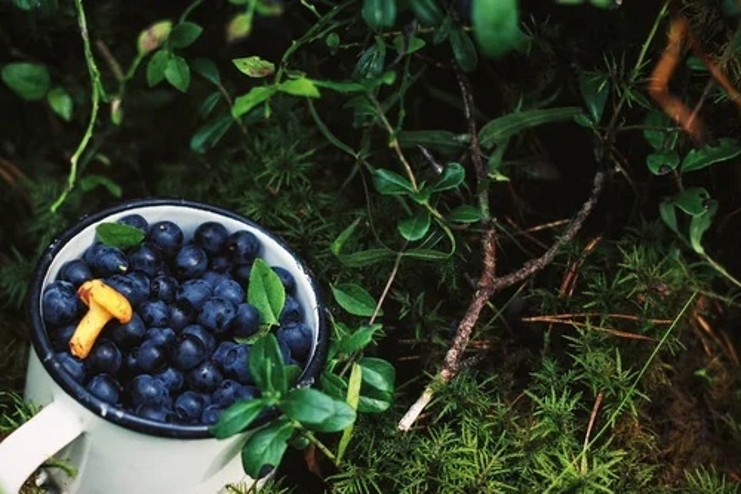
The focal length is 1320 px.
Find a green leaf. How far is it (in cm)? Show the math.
Pixel: (522, 123)
Endpoints: (479, 135), (581, 110)
Apparent size = sqrt((581 - 479)^2 + (135 - 110)^2) = 105 px
Actual size ≈ 3.5 cm
Distance = focal length * actual size / apparent size = 1320 * 3.5 / 105 = 44.0 cm
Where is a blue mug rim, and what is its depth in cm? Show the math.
Pixel: (123, 416)
Endpoints: (28, 321), (328, 327)
Apparent size = sqrt((328 - 28)^2 + (327 - 321)^2) = 300 px
Actual size ≈ 8.3 cm
Distance = focal length * actual size / apparent size = 1320 * 8.3 / 300 = 36.5 cm
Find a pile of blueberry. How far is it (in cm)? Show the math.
Pixel: (171, 322)
Endpoints: (43, 319), (304, 322)
Apparent size = sqrt((304 - 43)^2 + (322 - 319)^2) = 261 px
Actual size ≈ 7.8 cm
Distance = focal length * actual size / apparent size = 1320 * 7.8 / 261 = 39.4 cm
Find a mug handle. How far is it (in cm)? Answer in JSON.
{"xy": [31, 459], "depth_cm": 36.2}
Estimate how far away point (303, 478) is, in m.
0.441
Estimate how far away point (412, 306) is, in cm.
45.1
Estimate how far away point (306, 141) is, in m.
0.481
